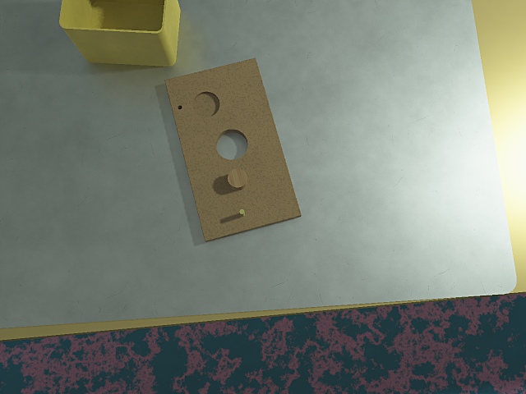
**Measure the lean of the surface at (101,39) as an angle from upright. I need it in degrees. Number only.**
0

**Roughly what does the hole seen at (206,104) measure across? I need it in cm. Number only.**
3

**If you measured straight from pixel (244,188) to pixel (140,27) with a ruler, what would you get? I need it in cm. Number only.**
24

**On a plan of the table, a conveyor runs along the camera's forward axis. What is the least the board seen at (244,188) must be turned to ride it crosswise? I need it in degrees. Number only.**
75

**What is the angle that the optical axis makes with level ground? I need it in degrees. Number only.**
79

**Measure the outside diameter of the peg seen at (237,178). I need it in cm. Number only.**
2

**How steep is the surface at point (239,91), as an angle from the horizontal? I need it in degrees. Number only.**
0

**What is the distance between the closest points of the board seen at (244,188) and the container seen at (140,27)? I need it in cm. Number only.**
2

